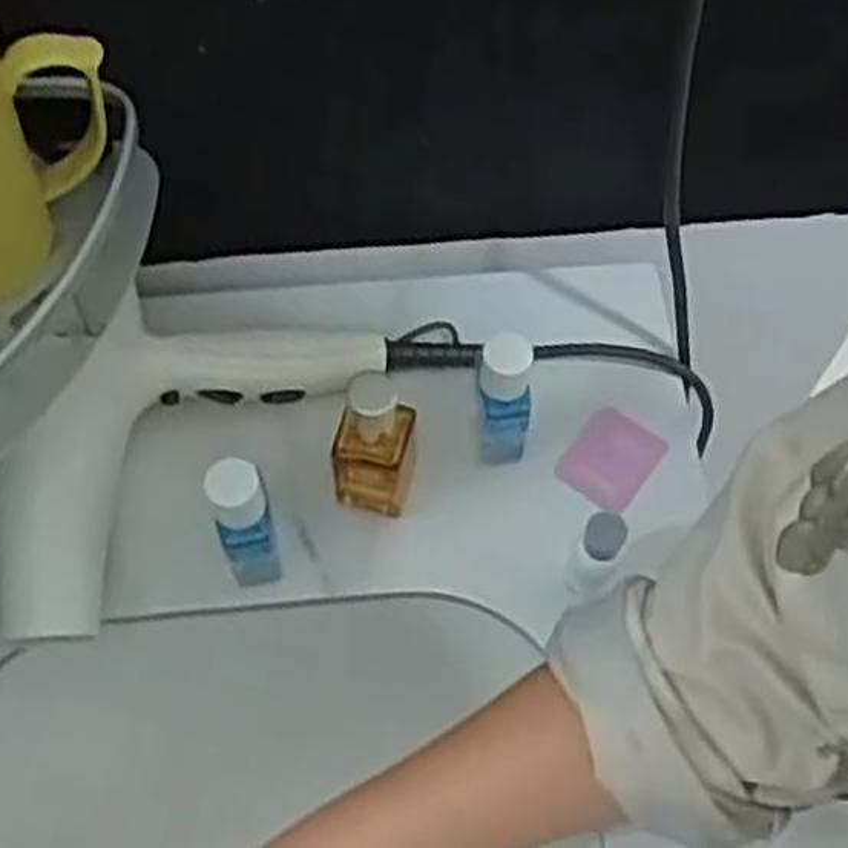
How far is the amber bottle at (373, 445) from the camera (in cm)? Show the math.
Opposite edges: (386, 375), (363, 510)
Physical size: about 6.3 cm
Size in the image = sqrt((386 - 363)^2 + (510 - 375)^2) = 137 px
Focal length: about 1190 px
Distance = focal length * physical size / size in the image = 1190 * 6.3 / 137 = 54.7 cm
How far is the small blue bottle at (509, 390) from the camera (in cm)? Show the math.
Opposite edges: (507, 332), (500, 464)
Physical size: about 6.4 cm
Size in the image = sqrt((507 - 500)^2 + (464 - 332)^2) = 132 px
Distance = focal length * physical size / size in the image = 1190 * 6.4 / 132 = 57.7 cm
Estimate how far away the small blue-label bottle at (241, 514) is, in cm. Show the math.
Opposite edges: (223, 457), (265, 584)
Physical size: about 6.0 cm
Size in the image = sqrt((265 - 223)^2 + (584 - 457)^2) = 134 px
Distance = focal length * physical size / size in the image = 1190 * 6.0 / 134 = 53.3 cm
